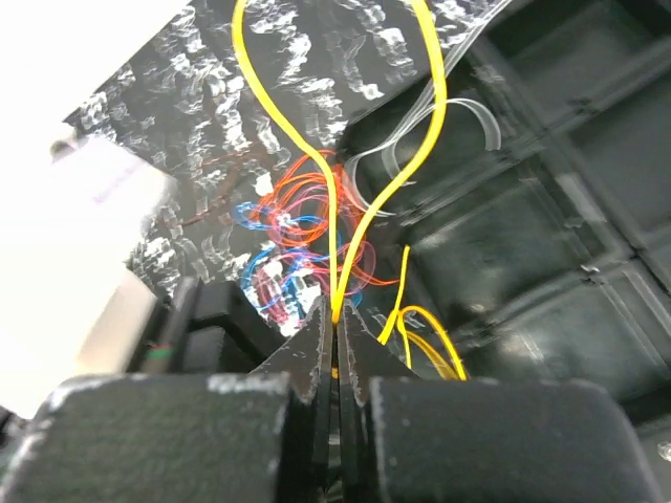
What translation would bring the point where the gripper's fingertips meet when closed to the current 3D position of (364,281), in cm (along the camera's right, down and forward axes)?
(3.0, 0.9, 31.7)

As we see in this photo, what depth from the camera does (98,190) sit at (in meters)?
0.083

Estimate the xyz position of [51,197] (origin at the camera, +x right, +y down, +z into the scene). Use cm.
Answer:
(-5.7, -1.2, 8.0)

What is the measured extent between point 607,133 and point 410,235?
8.48 inches

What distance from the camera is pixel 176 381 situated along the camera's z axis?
3.5 cm

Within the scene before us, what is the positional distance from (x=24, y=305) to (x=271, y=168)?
0.459 metres

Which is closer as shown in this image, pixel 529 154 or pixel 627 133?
pixel 529 154

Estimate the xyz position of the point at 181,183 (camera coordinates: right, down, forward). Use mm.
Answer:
(-224, -102, 580)

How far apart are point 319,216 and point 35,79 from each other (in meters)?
0.510

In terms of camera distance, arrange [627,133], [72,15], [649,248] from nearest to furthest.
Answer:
[649,248], [627,133], [72,15]

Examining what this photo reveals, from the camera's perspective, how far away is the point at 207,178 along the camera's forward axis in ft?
1.853

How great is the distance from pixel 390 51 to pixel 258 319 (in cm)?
44.1

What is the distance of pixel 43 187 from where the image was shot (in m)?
0.080

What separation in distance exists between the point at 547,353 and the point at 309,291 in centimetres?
26.0

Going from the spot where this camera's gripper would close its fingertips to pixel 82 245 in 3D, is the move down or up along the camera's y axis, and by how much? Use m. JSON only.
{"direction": "up", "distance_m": 0.022}

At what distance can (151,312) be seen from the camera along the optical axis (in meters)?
0.135

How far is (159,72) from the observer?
0.625 m

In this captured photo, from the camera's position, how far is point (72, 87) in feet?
2.171

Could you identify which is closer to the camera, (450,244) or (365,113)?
(365,113)

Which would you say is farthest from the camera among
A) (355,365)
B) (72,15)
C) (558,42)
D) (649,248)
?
(72,15)

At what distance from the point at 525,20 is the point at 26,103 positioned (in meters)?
0.725

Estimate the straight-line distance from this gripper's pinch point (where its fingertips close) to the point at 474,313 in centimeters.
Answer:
30.6

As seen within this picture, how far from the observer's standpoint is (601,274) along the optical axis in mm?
318

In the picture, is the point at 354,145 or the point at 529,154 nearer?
the point at 529,154

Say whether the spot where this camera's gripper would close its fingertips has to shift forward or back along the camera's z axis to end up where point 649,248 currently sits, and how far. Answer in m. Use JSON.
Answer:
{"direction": "forward", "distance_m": 0.156}

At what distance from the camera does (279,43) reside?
552 mm

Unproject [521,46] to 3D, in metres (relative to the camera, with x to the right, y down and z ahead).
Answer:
(0.189, -0.218, 0.423)
